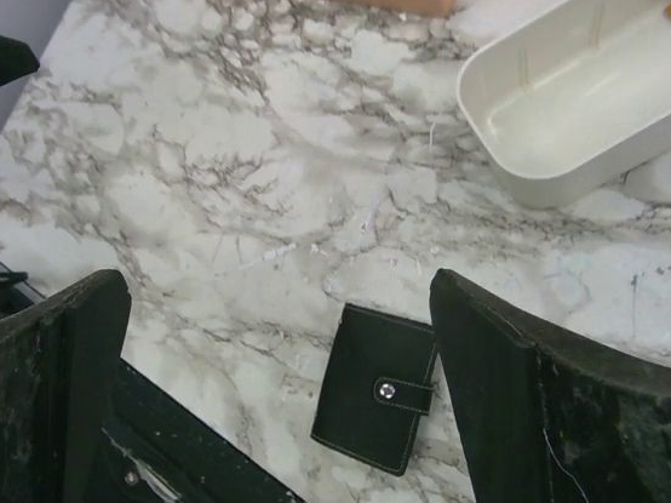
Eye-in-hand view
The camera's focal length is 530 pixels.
Q1. How far are the gripper fingertips from the card holder at x=376, y=388 (millimetres)? Just the number.
A1. 258

